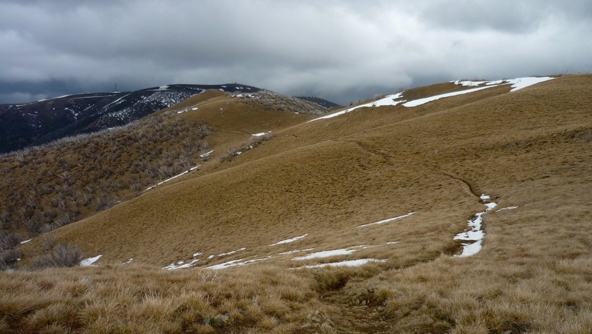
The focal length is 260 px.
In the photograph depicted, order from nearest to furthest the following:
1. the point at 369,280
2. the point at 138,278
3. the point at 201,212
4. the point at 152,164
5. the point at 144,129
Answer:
the point at 138,278
the point at 369,280
the point at 201,212
the point at 152,164
the point at 144,129

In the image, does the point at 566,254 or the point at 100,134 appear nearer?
the point at 566,254

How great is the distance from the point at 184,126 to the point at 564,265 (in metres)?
74.9

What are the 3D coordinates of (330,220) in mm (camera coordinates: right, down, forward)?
(2783, 4305, 21016)

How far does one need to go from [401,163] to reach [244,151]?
2927cm

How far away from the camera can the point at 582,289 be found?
17.7ft

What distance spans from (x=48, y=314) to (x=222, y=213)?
24297 mm

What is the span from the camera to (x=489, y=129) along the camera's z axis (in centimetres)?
2867

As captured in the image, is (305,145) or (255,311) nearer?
(255,311)

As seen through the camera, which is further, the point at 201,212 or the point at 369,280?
the point at 201,212

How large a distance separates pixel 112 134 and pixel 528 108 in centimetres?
8469

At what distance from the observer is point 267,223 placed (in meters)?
23.7

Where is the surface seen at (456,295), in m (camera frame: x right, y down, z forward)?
(3.35, 2.67, 5.45)

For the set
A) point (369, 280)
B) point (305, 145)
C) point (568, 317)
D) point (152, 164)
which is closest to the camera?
point (568, 317)

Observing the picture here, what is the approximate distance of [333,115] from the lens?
188ft

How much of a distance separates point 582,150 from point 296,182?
23.6m

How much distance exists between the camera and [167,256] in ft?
70.3

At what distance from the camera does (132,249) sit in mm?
25031

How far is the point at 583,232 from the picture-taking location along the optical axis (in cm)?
937

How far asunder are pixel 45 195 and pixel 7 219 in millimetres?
6415

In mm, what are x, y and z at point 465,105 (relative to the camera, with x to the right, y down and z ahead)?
(24334, -8822, 37656)

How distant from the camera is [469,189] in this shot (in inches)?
763

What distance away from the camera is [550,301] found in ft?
16.3
